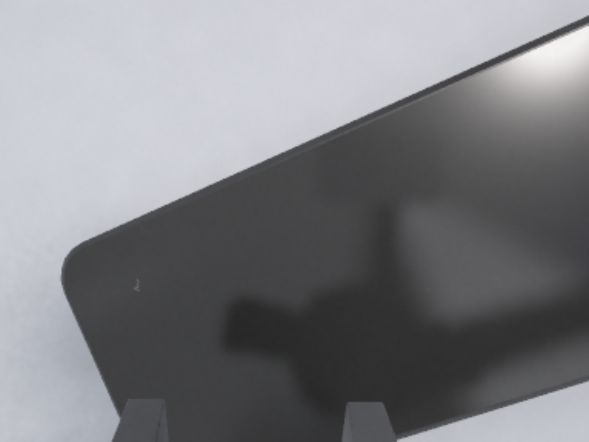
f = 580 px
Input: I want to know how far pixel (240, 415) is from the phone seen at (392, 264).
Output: 5.1 cm
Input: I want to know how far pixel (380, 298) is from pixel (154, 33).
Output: 8.2 cm
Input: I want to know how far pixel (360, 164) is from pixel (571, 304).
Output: 5.3 cm
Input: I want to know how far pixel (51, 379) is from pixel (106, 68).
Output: 8.3 cm
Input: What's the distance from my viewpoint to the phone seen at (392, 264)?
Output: 12.9 cm
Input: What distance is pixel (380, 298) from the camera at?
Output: 13.0 cm
